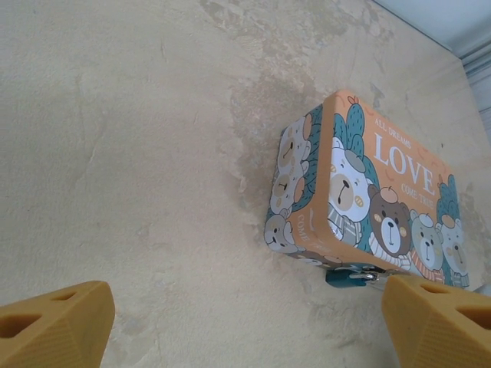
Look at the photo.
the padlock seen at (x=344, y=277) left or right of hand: right
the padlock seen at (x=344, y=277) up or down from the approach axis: down
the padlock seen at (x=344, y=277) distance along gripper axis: 0.125 m
